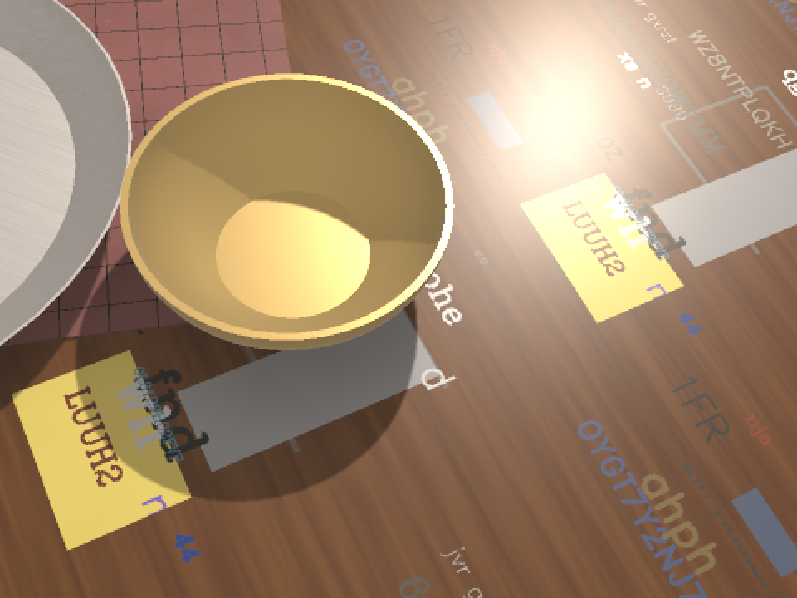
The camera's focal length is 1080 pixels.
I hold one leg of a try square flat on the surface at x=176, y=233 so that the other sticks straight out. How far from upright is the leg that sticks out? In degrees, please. 43 deg
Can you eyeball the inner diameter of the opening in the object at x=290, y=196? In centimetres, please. 12.5 cm
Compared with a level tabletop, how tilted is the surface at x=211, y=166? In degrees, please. 45 deg
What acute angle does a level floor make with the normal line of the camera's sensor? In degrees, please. 59 deg
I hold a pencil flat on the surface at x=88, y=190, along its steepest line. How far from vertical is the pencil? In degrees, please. 55 deg
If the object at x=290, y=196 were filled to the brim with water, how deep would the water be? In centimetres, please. 4.0 cm
